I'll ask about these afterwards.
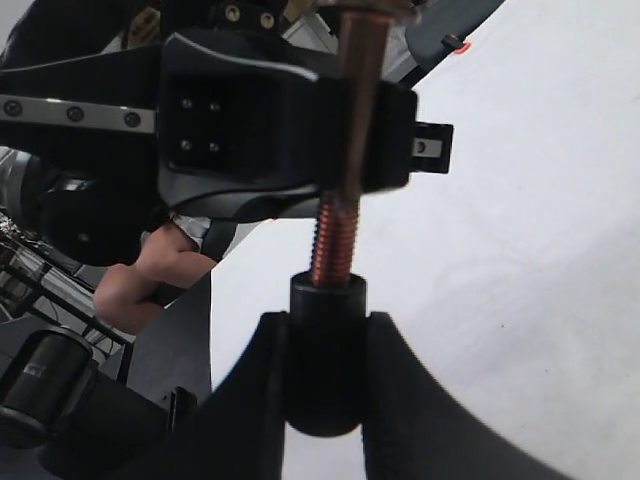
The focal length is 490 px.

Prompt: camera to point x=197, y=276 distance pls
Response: 1675 millimeters

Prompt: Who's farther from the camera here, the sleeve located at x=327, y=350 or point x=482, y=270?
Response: point x=482, y=270

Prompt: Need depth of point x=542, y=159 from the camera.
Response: 400 millimeters

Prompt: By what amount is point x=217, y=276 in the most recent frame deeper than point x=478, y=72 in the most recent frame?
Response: 126 millimeters

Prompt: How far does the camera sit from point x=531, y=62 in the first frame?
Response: 505 millimeters

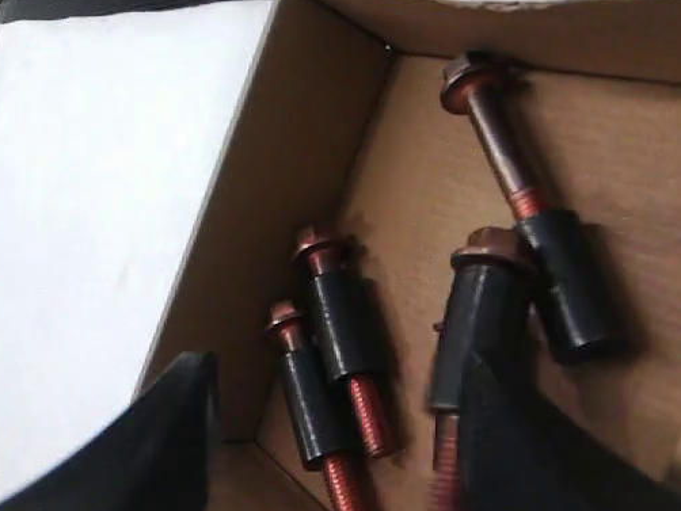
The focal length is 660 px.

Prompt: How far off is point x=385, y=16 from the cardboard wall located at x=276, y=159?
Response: 54 millimeters

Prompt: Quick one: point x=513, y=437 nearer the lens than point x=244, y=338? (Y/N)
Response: Y

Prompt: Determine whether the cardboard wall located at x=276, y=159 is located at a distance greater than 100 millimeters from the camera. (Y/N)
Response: Y

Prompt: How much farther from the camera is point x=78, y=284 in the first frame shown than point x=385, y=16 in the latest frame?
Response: 2376 millimeters

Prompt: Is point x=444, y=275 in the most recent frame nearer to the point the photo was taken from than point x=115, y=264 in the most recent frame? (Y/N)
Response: Y

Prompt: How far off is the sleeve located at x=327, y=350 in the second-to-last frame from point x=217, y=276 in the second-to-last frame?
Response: 601 millimeters

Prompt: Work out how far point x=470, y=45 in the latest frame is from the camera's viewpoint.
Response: 183 millimeters

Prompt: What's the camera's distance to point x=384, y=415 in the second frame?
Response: 194 millimeters

